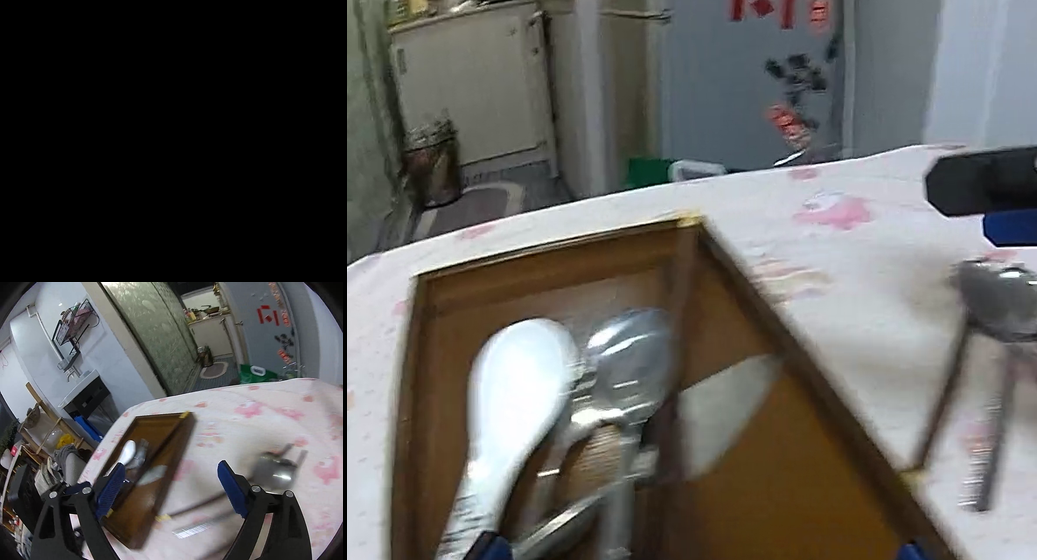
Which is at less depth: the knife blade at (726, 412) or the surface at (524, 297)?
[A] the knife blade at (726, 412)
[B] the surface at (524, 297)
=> A
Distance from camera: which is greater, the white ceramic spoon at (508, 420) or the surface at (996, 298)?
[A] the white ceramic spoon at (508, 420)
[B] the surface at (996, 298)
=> B
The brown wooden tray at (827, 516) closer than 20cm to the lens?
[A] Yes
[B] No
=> A
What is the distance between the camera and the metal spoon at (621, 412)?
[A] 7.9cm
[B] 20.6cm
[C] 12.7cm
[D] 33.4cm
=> B
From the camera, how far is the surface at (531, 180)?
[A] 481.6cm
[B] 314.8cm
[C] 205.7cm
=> C
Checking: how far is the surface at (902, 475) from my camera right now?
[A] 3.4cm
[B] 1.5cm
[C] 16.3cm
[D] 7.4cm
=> C
